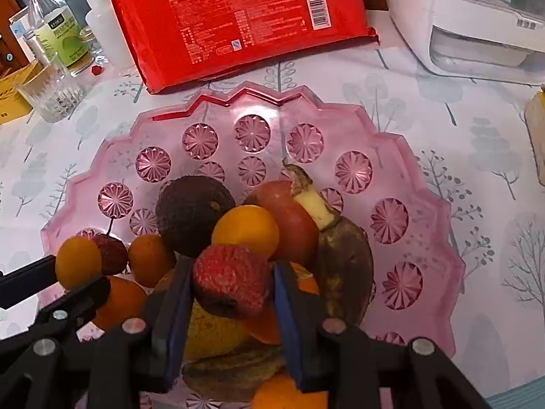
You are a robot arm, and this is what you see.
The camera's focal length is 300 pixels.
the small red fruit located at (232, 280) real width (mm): 30
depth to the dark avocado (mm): 180
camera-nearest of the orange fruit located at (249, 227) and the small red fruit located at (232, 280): small red fruit
